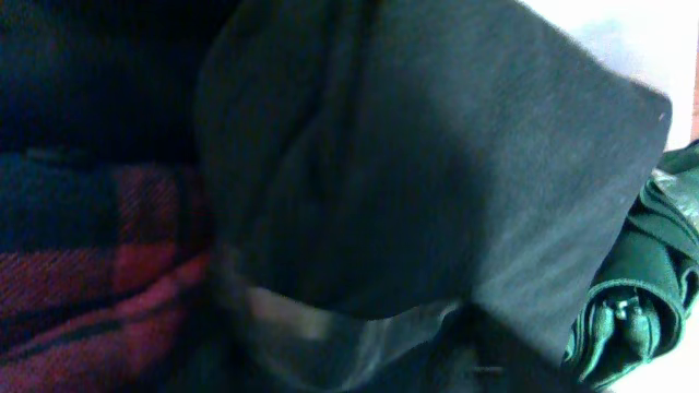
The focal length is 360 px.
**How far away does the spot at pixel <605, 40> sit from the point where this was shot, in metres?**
0.196 metres

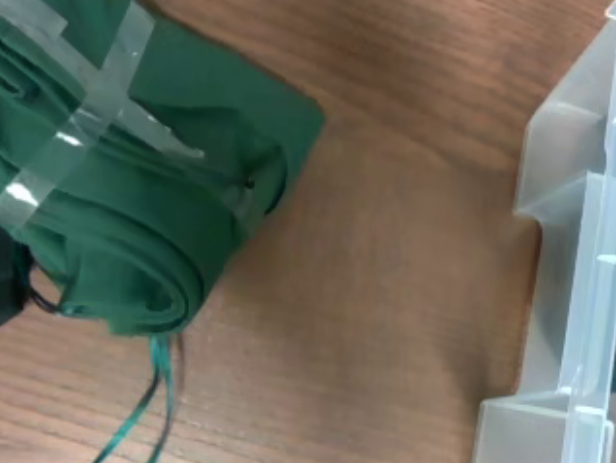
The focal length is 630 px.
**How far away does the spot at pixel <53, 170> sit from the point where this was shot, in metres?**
0.262 metres

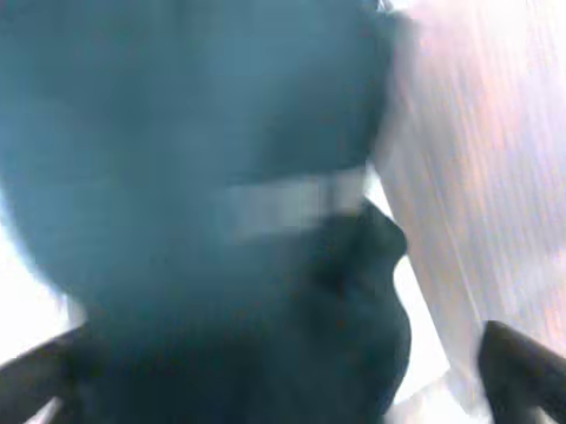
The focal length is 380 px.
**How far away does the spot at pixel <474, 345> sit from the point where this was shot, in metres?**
0.191 metres

